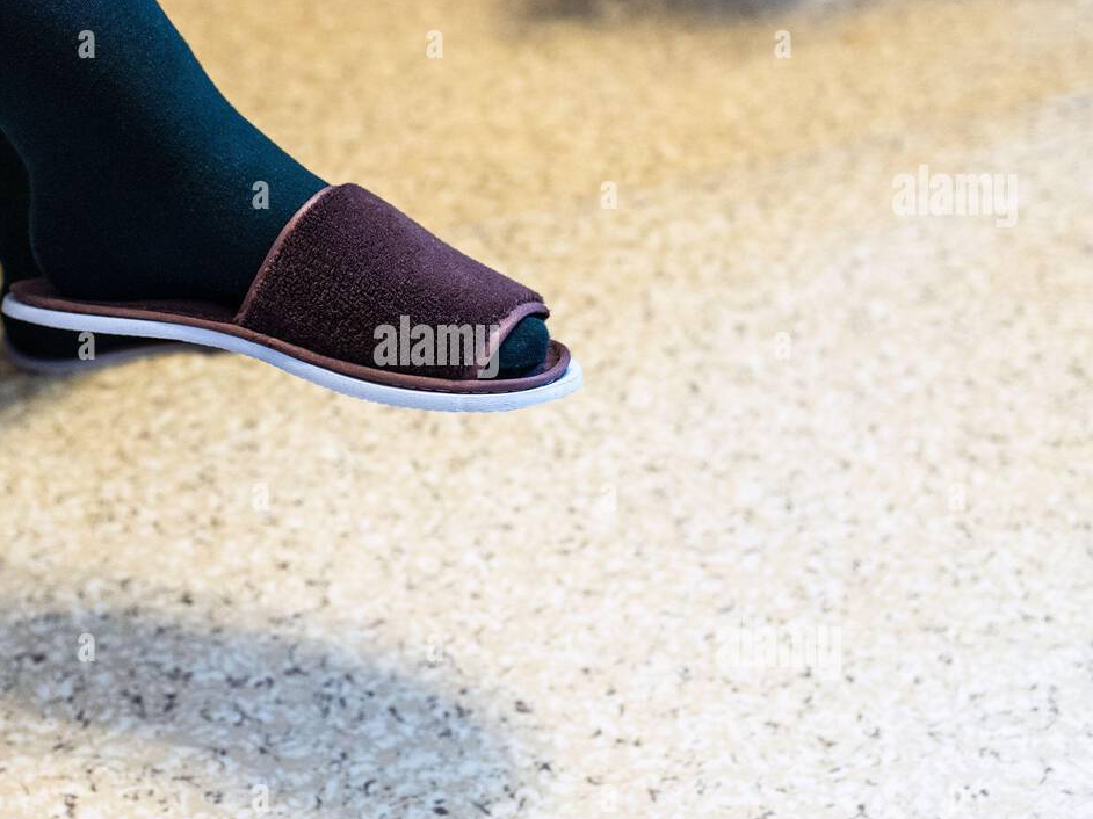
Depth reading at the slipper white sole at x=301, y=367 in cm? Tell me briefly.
Roughly 95.8 cm from the viewpoint.
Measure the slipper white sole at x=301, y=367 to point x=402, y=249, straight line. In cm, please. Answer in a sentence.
It comes to 6.8 cm.
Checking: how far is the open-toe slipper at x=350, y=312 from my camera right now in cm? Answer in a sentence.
It's roughly 94.8 cm from the lens.
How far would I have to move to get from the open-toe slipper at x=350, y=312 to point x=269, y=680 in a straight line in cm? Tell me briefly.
About 23.4 cm apart.
